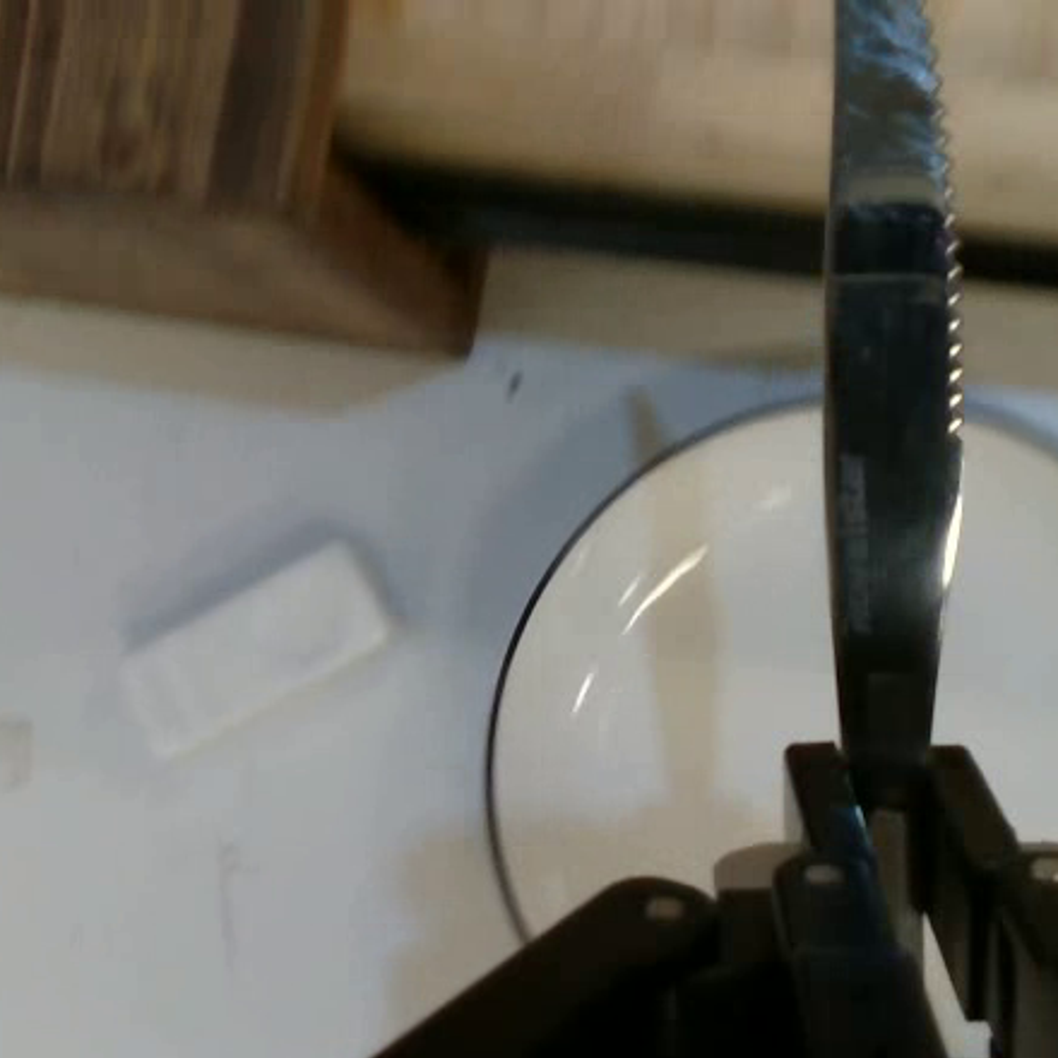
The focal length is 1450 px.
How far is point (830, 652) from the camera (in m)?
0.375
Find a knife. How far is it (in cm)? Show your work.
Pixel: (893, 275)
Edge pixels: (825, 403), (960, 403)
Apparent size = 960 - 825 = 135 px
Real size ≈ 1.4 cm
Distance from the camera = focal length × real size / apparent size = 1450 × 1.4 / 135 = 15.0 cm
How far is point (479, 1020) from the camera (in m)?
0.115
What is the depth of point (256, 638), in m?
0.390
